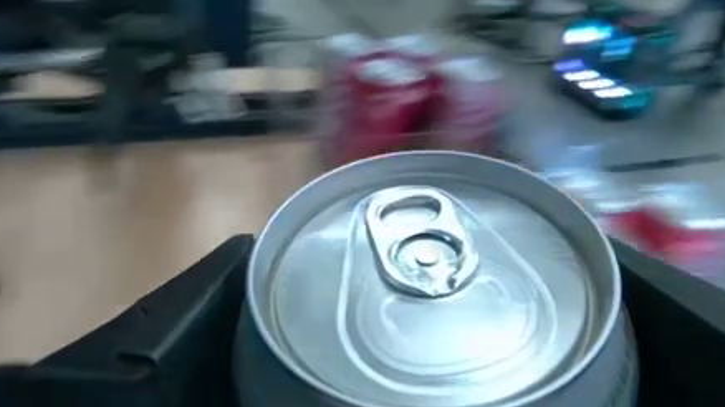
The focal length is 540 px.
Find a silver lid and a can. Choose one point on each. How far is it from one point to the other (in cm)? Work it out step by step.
Silver lid: pixel (432, 272), depth ≈ 8.5 cm
Can: pixel (436, 359), depth ≈ 7.5 cm
Difference in the image plane ≈ 1.1 cm
Depth difference = 8.5 - 7.5 = 1.0 cm
Straight-line distance = sqrt(difference in the image plane^2 + depth difference^2) = sqrt(1.1^2 + 1.0^2) = 1.5 cm
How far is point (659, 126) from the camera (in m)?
3.177
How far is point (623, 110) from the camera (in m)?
3.123
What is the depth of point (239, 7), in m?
2.246
